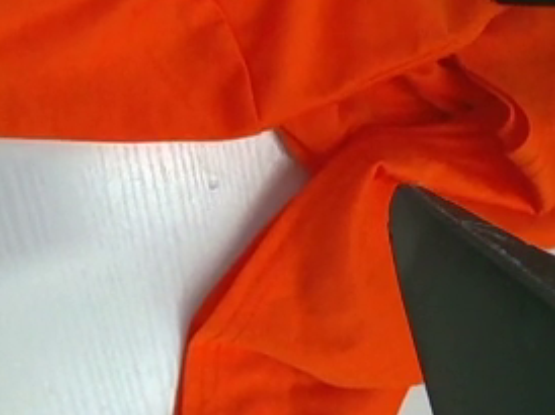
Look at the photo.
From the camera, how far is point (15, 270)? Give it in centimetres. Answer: 33.3 cm
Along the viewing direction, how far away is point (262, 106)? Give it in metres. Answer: 0.340 m
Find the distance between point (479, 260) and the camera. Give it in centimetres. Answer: 11.4 cm
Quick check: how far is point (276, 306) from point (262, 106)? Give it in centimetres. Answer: 8.7 cm
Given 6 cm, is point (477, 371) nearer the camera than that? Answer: No
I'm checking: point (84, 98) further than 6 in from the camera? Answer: Yes
